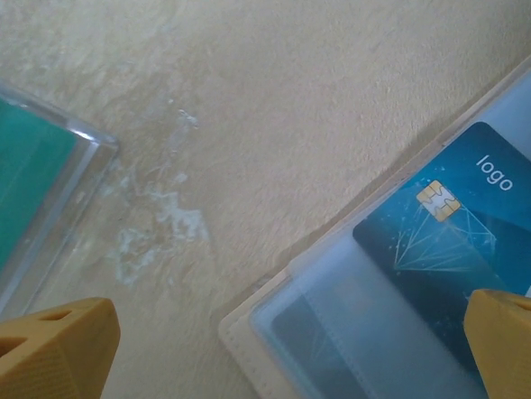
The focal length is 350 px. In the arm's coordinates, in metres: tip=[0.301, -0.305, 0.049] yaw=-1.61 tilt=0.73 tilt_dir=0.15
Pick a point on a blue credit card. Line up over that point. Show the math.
Blue credit card: at (491, 214)
Spot straight below the gripper: (300, 300)
Offset right in the image ≈ 0.060 m
Offset up in the image ≈ 0.026 m
Image right, in the arm's axes = (cos(yaw), sin(yaw)) = (cos(-1.61), sin(-1.61)) = (-0.039, -0.999)
Image up, in the arm's axes = (-sin(yaw), cos(yaw)) = (0.999, -0.039)
Move = offset right · image right + offset up · image up = 0.060 · (-0.039, -0.999) + 0.026 · (0.999, -0.039) = (0.024, -0.061) m
Target = tip + move = (0.301, -0.305) + (0.024, -0.061) = (0.325, -0.366) m
Distance to move = √(0.024² + (-0.061)²) = 0.066 m
Lined up already (within 0.02 m)? 0.066 ≥ 0.02, so no
